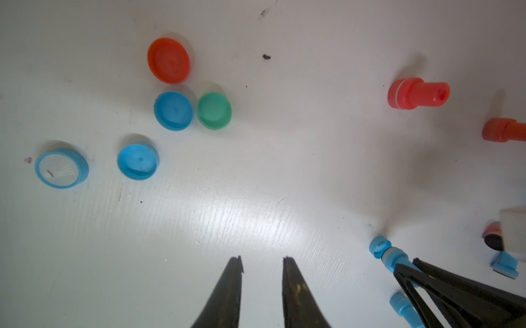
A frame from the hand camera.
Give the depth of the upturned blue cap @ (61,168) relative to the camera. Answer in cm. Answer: Close to 12.8 cm.
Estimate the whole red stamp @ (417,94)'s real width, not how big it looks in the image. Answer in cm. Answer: Around 2.4 cm, I'd say.
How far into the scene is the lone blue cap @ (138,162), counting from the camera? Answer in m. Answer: That's 0.142 m.
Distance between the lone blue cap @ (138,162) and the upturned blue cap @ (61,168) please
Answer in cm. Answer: That's roughly 4.6 cm.
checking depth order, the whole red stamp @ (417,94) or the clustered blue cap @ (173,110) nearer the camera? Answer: The clustered blue cap, I think.
